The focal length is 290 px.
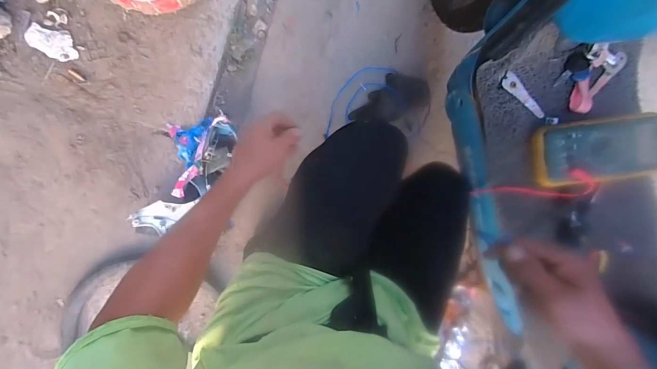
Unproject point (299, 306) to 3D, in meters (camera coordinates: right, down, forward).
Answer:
(-0.043, 0.177, 0.425)

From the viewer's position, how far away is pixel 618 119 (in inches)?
16.88

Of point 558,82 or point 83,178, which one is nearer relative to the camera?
point 558,82

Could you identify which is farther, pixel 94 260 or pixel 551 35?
pixel 94 260

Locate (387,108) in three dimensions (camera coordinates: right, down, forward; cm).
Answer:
(15.7, -20.5, 78.4)

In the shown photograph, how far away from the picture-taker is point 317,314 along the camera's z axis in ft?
1.356

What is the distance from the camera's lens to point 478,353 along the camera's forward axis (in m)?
0.905

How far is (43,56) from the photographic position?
687 millimetres

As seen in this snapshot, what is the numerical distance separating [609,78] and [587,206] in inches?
8.59

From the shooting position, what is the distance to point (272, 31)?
75.0 centimetres

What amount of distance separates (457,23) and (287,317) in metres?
0.715

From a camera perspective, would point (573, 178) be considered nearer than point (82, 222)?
Yes

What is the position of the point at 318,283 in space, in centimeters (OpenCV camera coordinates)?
(-1.5, 15.4, 45.7)

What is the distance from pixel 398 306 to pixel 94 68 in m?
0.865

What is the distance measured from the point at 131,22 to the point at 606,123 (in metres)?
0.974

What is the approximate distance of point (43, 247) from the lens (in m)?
0.765

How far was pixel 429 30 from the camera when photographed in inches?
30.95

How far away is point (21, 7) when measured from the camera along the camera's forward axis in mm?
676

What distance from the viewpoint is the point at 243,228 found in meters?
0.815

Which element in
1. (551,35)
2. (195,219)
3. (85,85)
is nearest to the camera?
(195,219)

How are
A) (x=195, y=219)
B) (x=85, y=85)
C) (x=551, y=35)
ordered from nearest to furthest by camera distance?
(x=195, y=219) < (x=551, y=35) < (x=85, y=85)

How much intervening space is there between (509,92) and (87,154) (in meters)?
0.934

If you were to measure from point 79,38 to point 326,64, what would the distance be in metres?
0.592
